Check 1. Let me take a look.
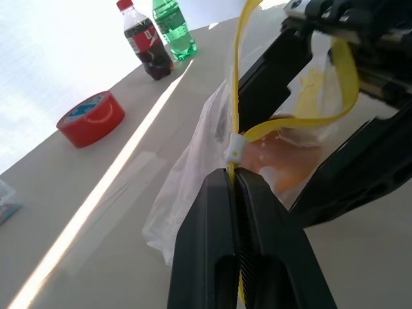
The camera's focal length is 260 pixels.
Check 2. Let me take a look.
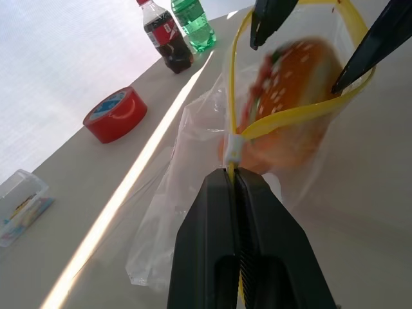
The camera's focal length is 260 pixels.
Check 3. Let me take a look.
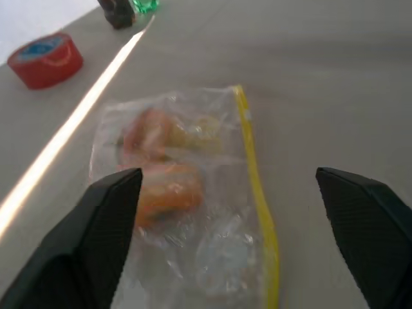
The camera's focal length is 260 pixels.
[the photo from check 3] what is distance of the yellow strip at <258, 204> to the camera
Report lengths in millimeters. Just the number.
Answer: 182
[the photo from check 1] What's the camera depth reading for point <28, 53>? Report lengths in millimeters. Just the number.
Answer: 700
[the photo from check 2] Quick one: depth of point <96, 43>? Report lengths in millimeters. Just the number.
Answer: 797
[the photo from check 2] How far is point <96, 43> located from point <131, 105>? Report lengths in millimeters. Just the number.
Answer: 453
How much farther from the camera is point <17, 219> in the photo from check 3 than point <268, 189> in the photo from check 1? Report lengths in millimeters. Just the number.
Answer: 179
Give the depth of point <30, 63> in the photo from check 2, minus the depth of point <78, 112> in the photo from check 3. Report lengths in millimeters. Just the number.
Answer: 326
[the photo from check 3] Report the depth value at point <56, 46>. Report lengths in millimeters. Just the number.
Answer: 453
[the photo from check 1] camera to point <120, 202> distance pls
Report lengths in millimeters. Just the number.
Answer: 285
